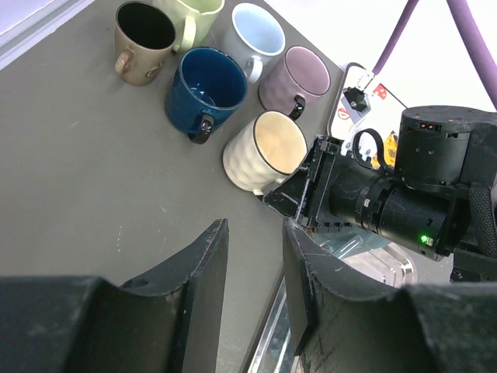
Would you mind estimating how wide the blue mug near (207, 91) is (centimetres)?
7.9 centimetres
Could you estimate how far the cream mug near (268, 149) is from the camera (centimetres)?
40.4 centimetres
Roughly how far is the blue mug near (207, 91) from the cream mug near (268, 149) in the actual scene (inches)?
5.0 inches
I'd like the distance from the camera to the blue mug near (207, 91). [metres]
0.436 metres
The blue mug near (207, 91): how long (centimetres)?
11.5 centimetres
